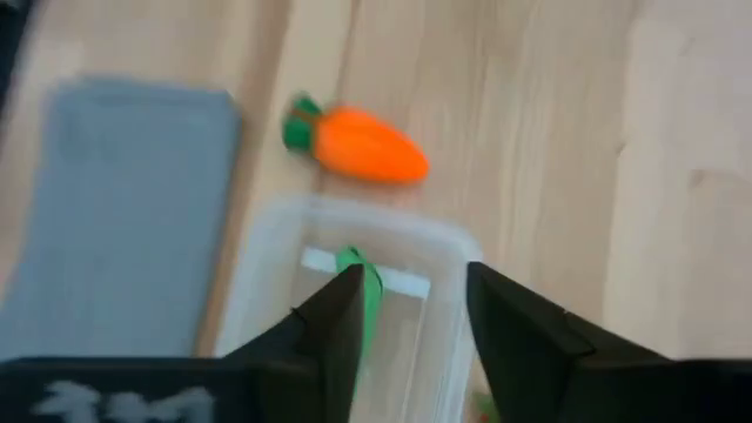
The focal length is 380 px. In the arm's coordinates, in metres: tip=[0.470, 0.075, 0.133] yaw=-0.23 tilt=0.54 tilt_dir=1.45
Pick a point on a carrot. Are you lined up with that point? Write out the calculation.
Carrot: at (361, 148)
Going straight down, the gripper lands at: (407, 279)
Gap right in the picture ≈ -0.027 m
Gap up in the picture ≈ 0.074 m
Picture right, in the arm's axes = (cos(yaw), sin(yaw)) = (cos(-0.23), sin(-0.23)) = (0.974, -0.228)
Picture up, in the arm's axes = (-sin(yaw), cos(yaw)) = (0.228, 0.974)
Move = gap right · picture right + gap up · picture up = -0.027 · (0.974, -0.228) + 0.074 · (0.228, 0.974) = (-0.009, 0.078) m
Target = tip + move = (0.470, 0.075) + (-0.009, 0.078) = (0.461, 0.153) m
Length of the move = √((-0.009)² + 0.078²) = 0.079 m
Lined up (within 0.02 m)? 0.079 ≥ 0.02, so no
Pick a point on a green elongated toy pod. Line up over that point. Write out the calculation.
Green elongated toy pod: at (350, 252)
Going straight down, the gripper lands at: (407, 279)
Gap right in the picture ≈ -0.034 m
Gap up in the picture ≈ 0.016 m
Picture right, in the arm's axes = (cos(yaw), sin(yaw)) = (cos(-0.23), sin(-0.23)) = (0.974, -0.228)
Picture up, in the arm's axes = (-sin(yaw), cos(yaw)) = (0.228, 0.974)
Move = gap right · picture right + gap up · picture up = -0.034 · (0.974, -0.228) + 0.016 · (0.228, 0.974) = (-0.029, 0.023) m
Target = tip + move = (0.470, 0.075) + (-0.029, 0.023) = (0.441, 0.098) m
Length of the move = √((-0.029)² + 0.023²) = 0.037 m
Lined up before the move (within 0.02 m)? 0.037 ≥ 0.02, so no
